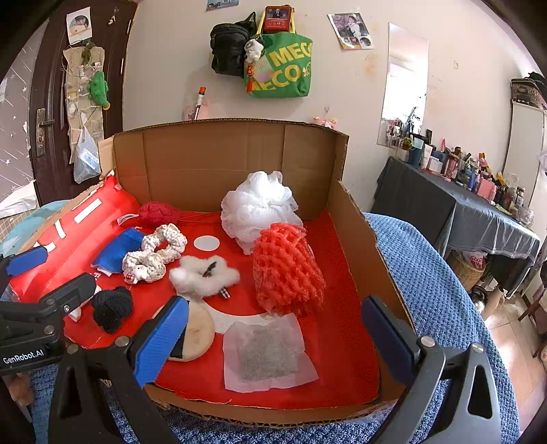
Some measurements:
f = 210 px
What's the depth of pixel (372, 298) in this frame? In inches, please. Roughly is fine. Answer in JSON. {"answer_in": 4}
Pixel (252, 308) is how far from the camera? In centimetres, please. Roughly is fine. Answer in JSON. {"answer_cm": 17}
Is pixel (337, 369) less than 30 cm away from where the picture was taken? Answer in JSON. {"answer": true}
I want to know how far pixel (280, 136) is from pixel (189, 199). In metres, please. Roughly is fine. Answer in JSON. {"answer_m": 0.16}
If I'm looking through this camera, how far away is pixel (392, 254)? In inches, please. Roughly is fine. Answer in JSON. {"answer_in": 10}
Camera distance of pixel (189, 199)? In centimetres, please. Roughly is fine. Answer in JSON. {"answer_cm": 29}
